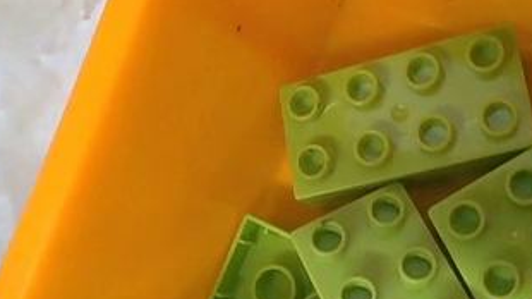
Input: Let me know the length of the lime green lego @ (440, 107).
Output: 6.4 centimetres, roughly.
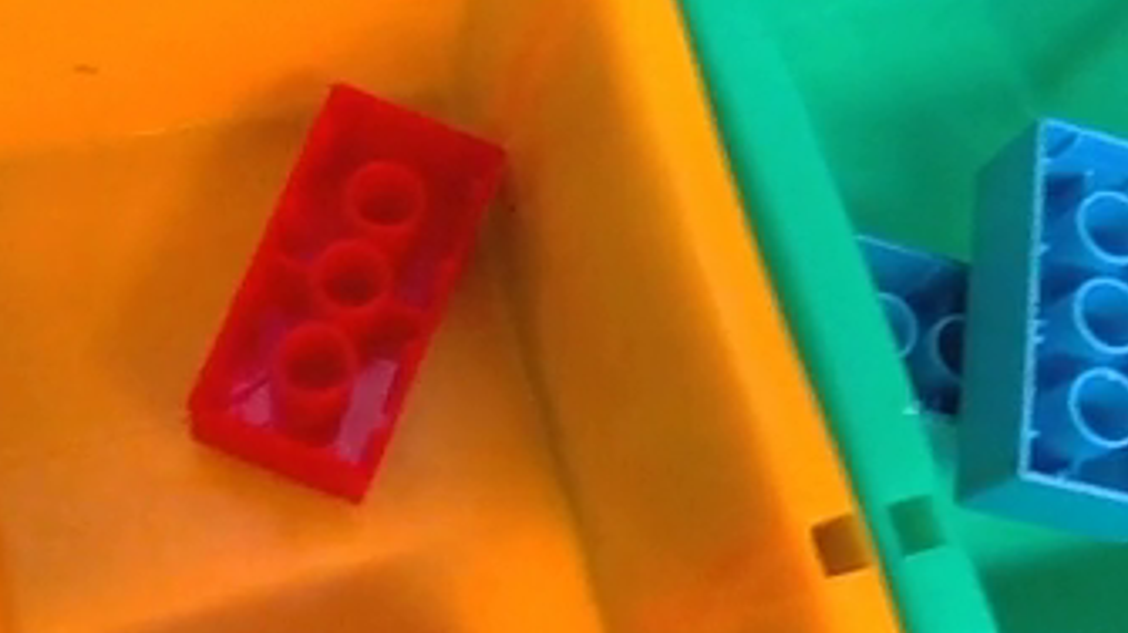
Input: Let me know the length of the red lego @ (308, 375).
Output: 6.6 centimetres, roughly.
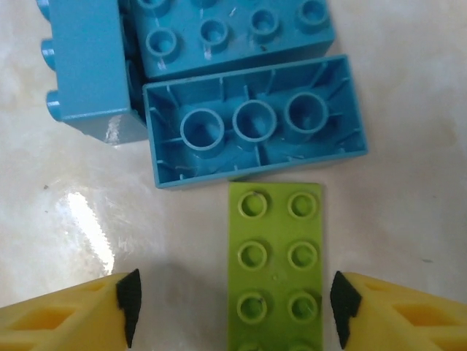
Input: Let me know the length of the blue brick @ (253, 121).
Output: 6.3 centimetres, roughly.
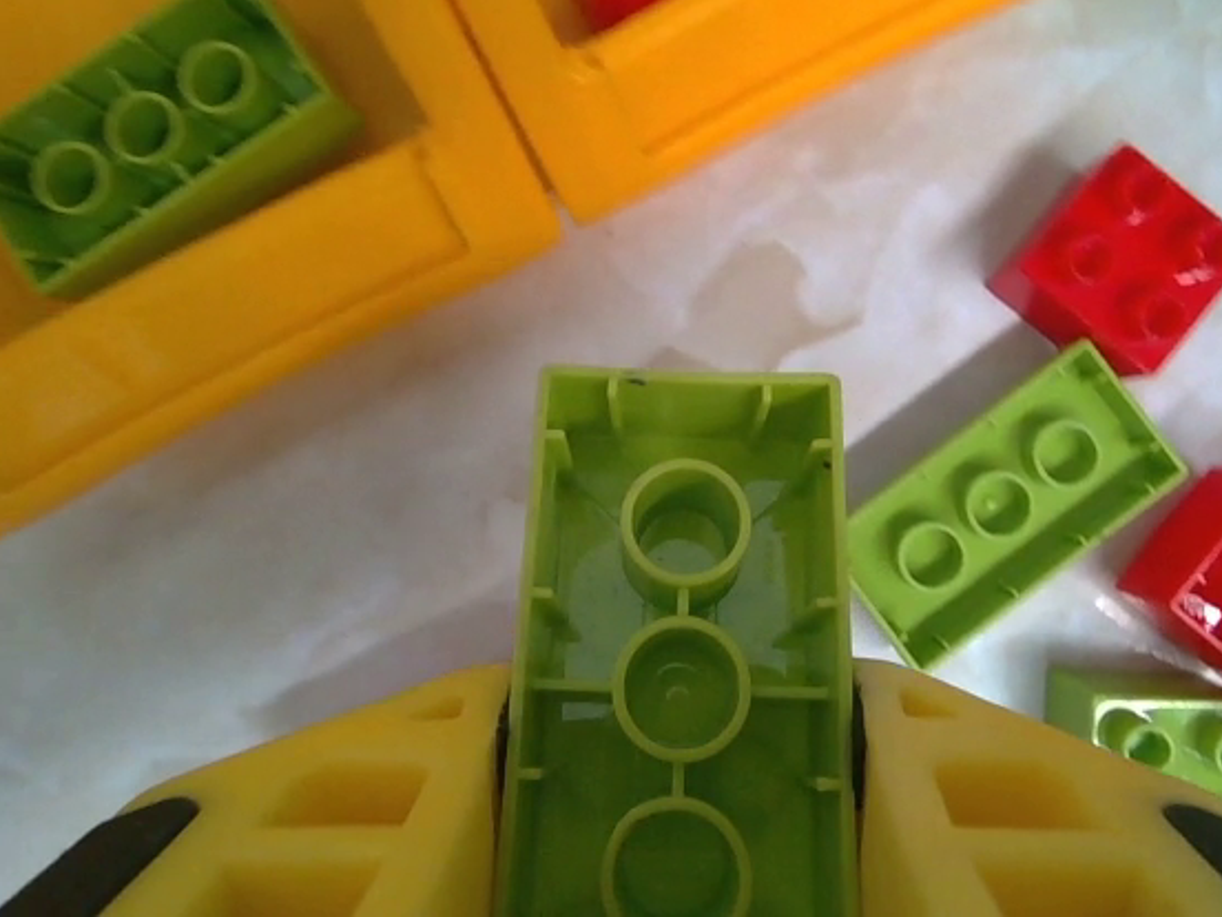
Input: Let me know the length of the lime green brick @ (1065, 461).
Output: 6.3 centimetres, roughly.
